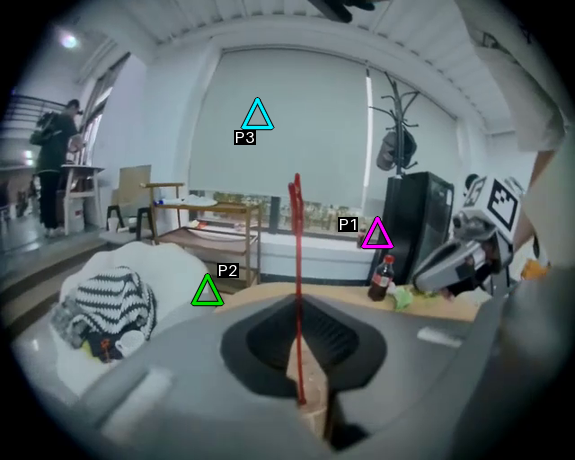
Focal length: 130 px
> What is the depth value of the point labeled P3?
39.6 in, roughly.
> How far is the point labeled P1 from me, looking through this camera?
52.7 in or so.
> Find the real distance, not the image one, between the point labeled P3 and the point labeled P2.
Close to 54.6 in.
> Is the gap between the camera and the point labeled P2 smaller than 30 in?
yes
